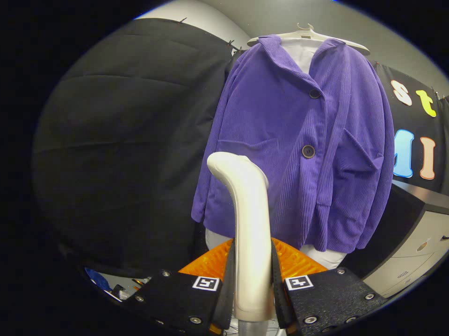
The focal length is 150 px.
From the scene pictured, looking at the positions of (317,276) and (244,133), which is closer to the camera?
(317,276)

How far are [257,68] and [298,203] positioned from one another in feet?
1.079

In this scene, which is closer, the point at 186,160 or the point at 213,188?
the point at 213,188

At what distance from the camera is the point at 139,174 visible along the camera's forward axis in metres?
0.690

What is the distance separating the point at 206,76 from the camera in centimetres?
81.4

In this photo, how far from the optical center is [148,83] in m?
0.575

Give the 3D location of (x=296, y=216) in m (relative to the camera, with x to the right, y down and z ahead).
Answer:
(0.104, 0.083, 0.197)

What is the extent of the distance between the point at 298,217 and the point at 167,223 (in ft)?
2.731

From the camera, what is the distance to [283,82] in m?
0.239

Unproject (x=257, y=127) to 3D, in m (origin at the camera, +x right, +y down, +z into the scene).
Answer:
(0.060, -0.092, 0.283)

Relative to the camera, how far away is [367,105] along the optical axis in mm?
160

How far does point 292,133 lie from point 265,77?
160mm

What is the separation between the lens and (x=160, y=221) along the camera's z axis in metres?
0.796

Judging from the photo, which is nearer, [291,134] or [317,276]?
[317,276]

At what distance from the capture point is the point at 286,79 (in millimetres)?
230

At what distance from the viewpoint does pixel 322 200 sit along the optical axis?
18.7 centimetres

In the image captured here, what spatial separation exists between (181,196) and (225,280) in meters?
0.838
